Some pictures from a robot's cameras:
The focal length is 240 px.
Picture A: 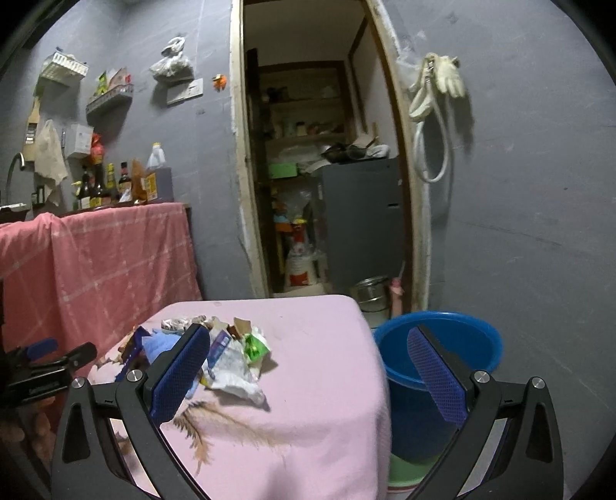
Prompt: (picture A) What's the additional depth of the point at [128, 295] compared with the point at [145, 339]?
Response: How much farther the point at [128, 295] is than the point at [145, 339] from the camera: 6.1 inches.

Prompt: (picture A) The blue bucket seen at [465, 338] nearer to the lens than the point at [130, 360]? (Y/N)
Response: N

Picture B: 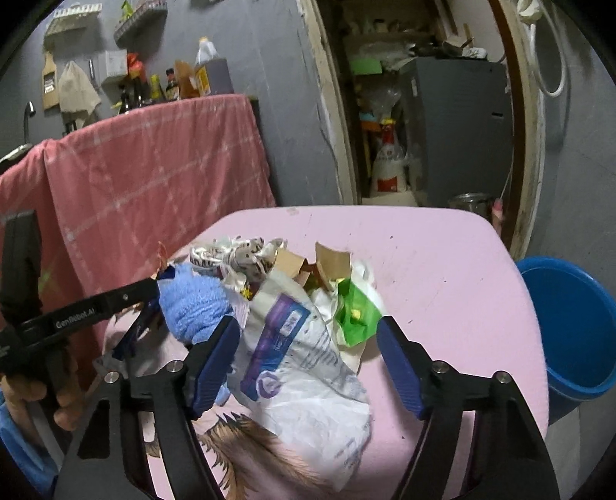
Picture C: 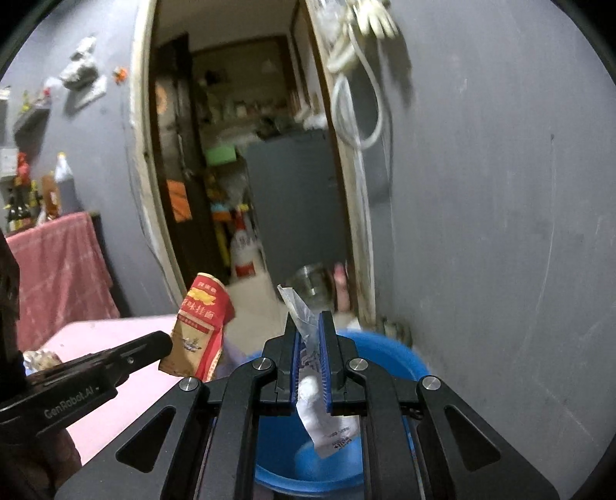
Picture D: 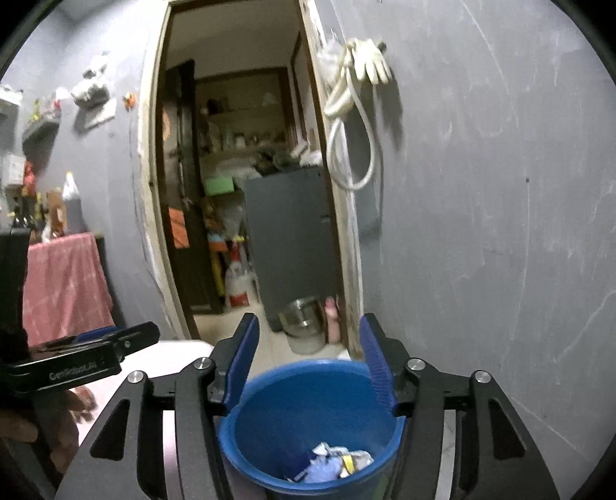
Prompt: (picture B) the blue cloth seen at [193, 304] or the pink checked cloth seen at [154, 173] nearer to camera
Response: For the blue cloth seen at [193, 304] versus the pink checked cloth seen at [154, 173], closer to the camera is the blue cloth.

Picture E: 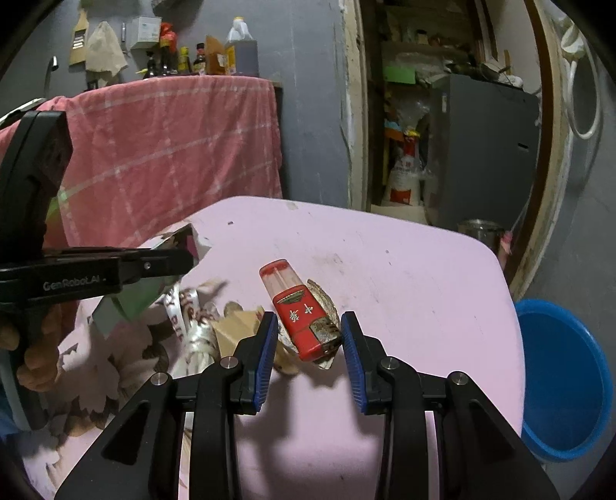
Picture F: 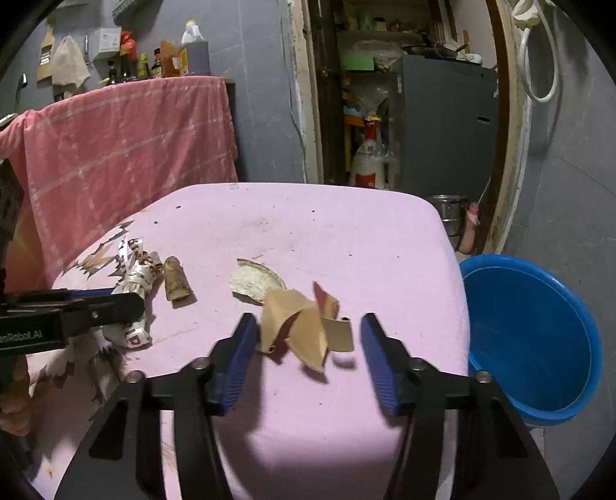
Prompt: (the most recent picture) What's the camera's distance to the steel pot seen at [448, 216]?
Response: Measured from the camera, the steel pot seen at [448, 216] is 31.9 inches away.

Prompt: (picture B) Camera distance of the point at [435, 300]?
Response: Along the camera's viewing axis, the point at [435, 300] is 6.6 inches out.

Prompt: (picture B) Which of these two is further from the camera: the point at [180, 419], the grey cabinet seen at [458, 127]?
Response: Checking the point at [180, 419] against the grey cabinet seen at [458, 127], the farther from the camera turns out to be the grey cabinet seen at [458, 127].

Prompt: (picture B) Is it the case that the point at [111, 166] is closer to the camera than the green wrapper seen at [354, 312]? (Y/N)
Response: N

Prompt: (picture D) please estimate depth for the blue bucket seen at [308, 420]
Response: In camera coordinates, the blue bucket seen at [308, 420] has a depth of 15.6 inches.

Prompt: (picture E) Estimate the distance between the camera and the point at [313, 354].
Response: The z-distance from the camera to the point at [313, 354] is 4.1 inches.

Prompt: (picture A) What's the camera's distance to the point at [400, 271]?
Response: Looking through the camera, the point at [400, 271] is about 52.1 inches away.

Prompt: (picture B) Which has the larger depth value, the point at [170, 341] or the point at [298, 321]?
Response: Of the point at [170, 341] and the point at [298, 321], the more remote from the camera is the point at [170, 341].

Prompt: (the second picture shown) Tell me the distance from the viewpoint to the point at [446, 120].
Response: The distance from the camera to the point at [446, 120] comes out to 30.2 inches.

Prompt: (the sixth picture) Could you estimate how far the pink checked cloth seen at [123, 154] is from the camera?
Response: The distance from the camera to the pink checked cloth seen at [123, 154] is 12.0 inches.

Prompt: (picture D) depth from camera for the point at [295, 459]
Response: The distance from the camera to the point at [295, 459] comes out to 14.5 inches.

